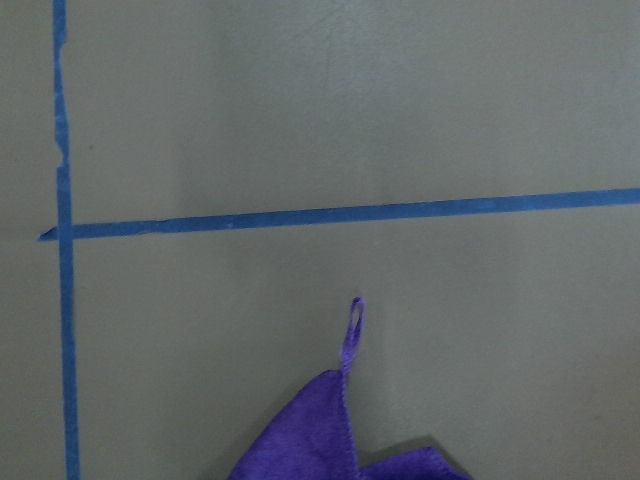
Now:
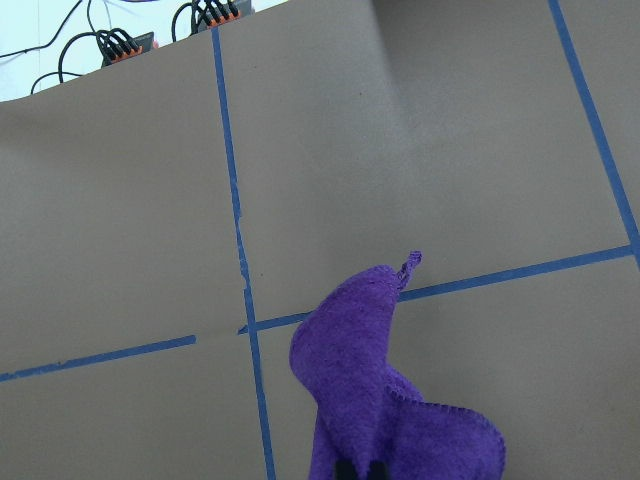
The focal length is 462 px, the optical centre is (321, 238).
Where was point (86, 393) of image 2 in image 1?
out of view
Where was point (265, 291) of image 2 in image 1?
[94, 176]
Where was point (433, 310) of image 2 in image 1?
[365, 244]
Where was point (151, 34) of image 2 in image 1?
out of view
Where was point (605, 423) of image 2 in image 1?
[580, 435]
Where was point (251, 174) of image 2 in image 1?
out of view
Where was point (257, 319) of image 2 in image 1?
[75, 220]
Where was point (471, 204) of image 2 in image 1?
[452, 84]
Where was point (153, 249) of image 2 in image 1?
out of view
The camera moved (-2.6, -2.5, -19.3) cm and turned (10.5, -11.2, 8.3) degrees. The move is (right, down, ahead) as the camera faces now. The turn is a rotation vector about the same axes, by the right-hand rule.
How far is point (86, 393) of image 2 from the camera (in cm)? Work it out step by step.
Same point in image 1: out of view, so can't triangulate
Depth ≈ 56.4 cm
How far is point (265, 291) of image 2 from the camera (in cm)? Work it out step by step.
Same point in image 1: (94, 176)
Lens distortion: small
Corrected for the turn = (94, 176) rotated by (-10.5, 11.2, -8.3) degrees = (198, 287)
Disparity in x = 198 - 265 = -67 px
Pixels from centre = 198 - 321 = -123 px
Depth = (focal length · move right - pixels from centre · move ahead) / disparity = (462 · (-2.6) - (-123) · (-19.3)) / (-67) = (-1201.2 - 2373.9) / (-67) = -3575.1 / (-67) = 53.4 cm
